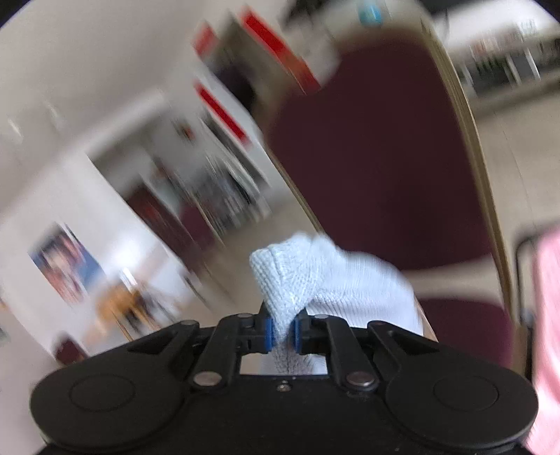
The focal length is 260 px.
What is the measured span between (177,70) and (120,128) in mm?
1173

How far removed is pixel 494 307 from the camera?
0.299 metres

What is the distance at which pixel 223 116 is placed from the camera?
128.45 inches

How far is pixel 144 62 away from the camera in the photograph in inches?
92.17

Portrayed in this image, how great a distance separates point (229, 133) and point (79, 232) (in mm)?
2456

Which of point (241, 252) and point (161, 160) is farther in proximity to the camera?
point (161, 160)

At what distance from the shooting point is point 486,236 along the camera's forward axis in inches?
11.19

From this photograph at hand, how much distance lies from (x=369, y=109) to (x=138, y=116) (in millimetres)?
4035

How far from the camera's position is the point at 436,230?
33.2 cm

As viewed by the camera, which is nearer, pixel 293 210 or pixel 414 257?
pixel 414 257

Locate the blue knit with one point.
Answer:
(325, 280)

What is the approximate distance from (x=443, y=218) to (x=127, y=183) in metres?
4.904

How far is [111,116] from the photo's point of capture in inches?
111.33

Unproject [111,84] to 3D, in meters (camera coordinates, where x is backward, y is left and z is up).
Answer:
(-2.208, 2.120, 1.918)

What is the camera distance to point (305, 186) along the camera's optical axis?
45.7cm

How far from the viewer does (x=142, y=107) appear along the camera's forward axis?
3189mm

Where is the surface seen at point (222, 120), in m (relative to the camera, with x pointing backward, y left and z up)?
(-3.333, 0.892, 1.721)

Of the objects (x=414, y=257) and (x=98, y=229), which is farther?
(x=98, y=229)
